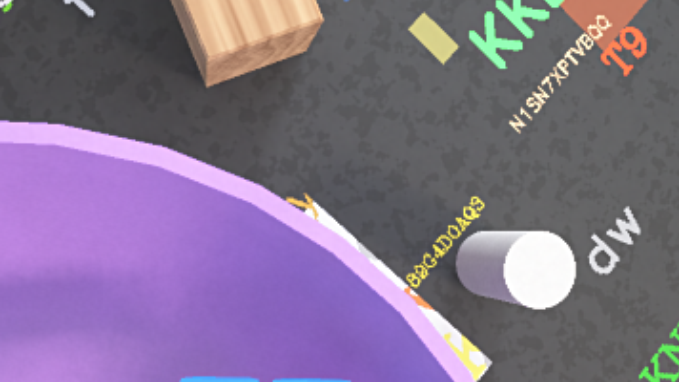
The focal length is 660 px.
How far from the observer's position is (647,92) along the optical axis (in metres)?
0.181

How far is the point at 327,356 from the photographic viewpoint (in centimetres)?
13.2

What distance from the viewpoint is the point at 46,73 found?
15.0 cm

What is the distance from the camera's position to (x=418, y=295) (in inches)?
6.48

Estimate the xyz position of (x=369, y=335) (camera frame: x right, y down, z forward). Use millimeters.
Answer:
(5, 26, 120)

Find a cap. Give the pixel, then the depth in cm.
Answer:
[517,266], 14.1 cm

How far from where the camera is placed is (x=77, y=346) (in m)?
0.142

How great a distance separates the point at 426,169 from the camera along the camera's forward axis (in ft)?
0.547

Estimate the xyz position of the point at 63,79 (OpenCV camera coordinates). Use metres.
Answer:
(-0.062, -0.025, 0.150)

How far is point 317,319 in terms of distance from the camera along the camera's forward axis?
12.7 centimetres

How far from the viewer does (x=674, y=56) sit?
7.20 inches
